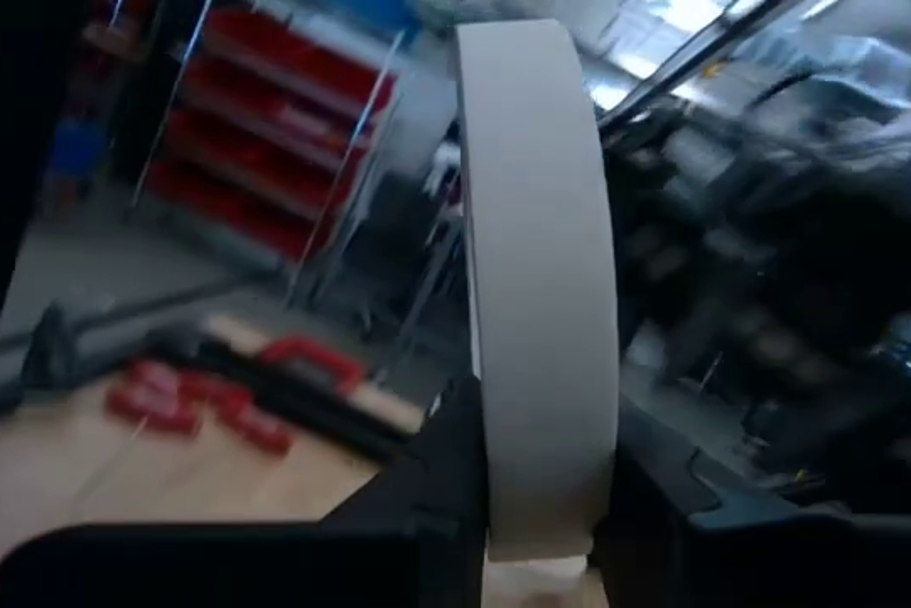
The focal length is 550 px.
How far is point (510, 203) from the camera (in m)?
0.077
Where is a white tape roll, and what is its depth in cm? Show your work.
Position in the image: (539, 235)
Edges: (472, 293), (613, 285)
Size in the image = √((613 - 472)² + (293 - 285)²) = 141 px
Physical size ≈ 2.0 cm
Depth = focal length · physical size / size in the image = 550 · 2.0 / 141 = 7.8 cm
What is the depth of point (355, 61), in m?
3.240
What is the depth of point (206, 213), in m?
3.415
